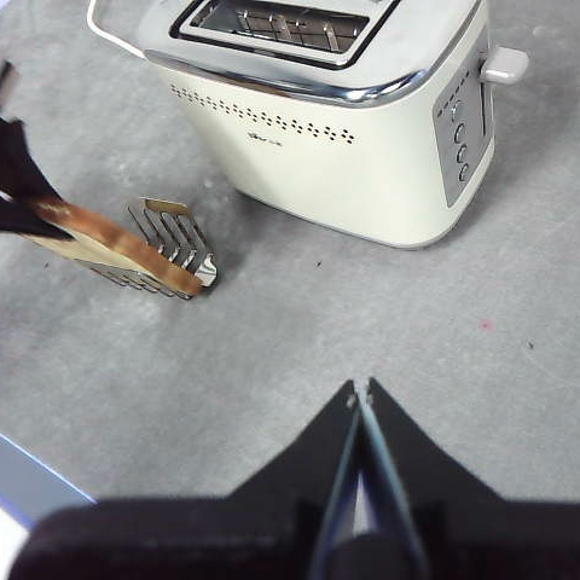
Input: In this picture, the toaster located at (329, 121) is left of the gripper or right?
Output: left
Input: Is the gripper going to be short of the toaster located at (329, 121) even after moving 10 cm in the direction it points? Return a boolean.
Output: true
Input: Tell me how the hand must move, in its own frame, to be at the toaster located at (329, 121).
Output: left 2.0 cm, up 4.6 cm and forward 25.3 cm
